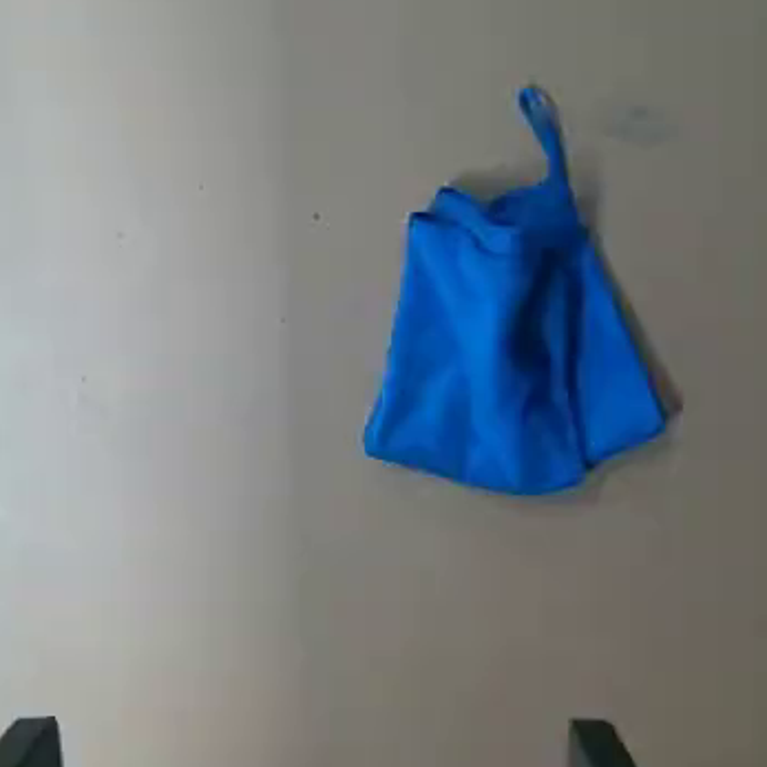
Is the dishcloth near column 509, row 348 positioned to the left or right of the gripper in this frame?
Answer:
Right.
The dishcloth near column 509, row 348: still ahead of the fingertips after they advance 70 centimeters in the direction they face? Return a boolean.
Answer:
False
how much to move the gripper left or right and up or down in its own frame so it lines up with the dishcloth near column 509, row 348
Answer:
7.8 centimeters to the right, 6.3 centimeters up.
